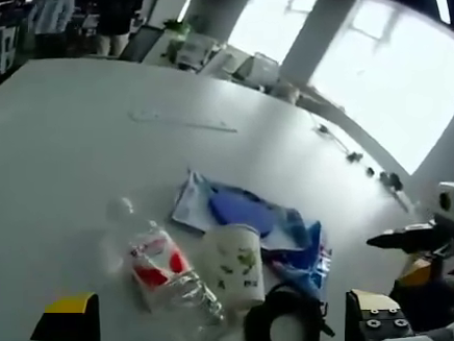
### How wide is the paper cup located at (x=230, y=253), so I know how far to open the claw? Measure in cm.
6.0cm

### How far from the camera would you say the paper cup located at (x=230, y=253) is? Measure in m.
0.221m

